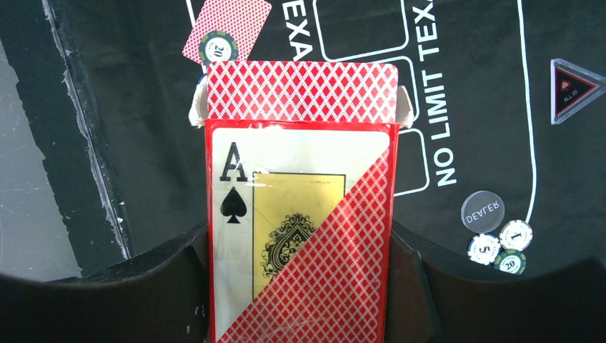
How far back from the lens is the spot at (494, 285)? Close to 4.9 centimeters.
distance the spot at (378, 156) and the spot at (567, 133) That's roughly 37.8 centimeters.
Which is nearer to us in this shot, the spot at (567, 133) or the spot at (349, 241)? I'd say the spot at (349, 241).
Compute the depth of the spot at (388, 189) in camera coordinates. About 10.3 centimeters.
